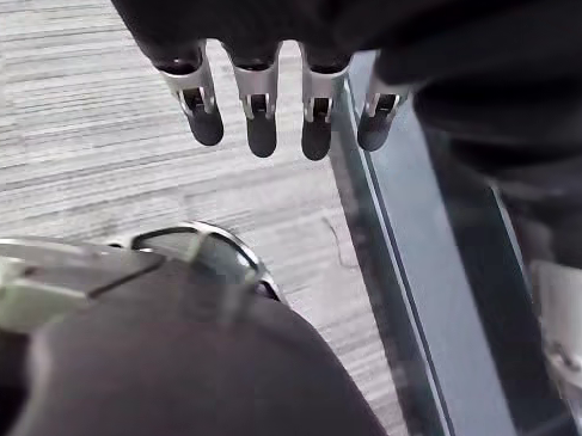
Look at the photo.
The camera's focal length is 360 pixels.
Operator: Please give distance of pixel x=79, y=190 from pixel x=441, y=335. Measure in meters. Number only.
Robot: 0.549
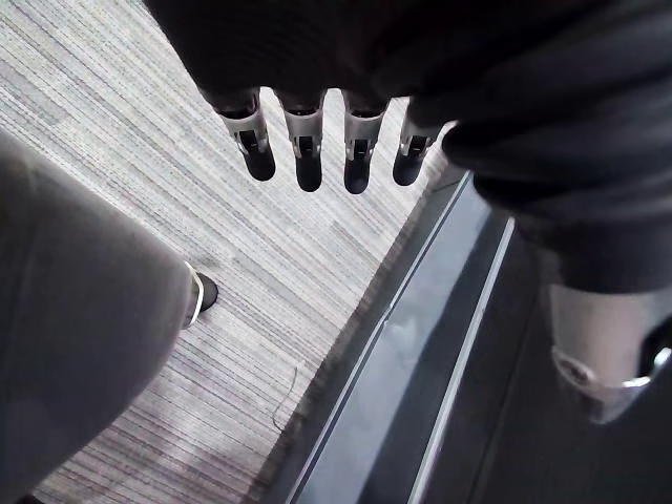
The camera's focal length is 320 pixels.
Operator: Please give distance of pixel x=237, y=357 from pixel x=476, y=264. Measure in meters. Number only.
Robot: 0.483
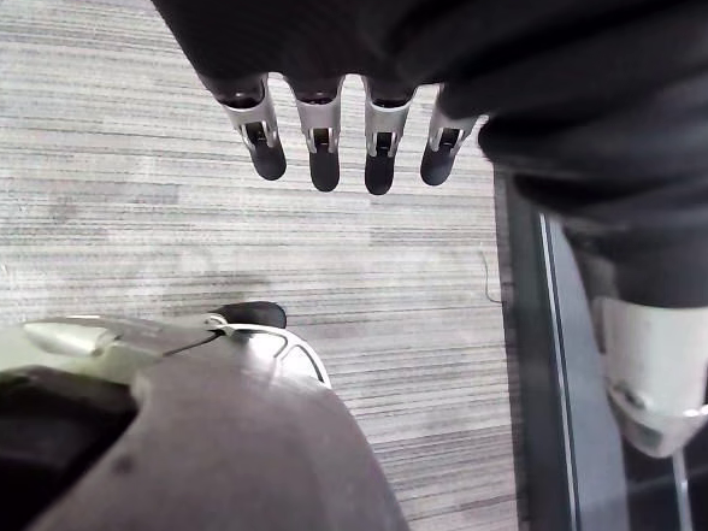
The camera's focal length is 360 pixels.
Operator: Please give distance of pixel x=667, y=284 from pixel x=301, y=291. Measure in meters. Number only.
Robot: 0.560
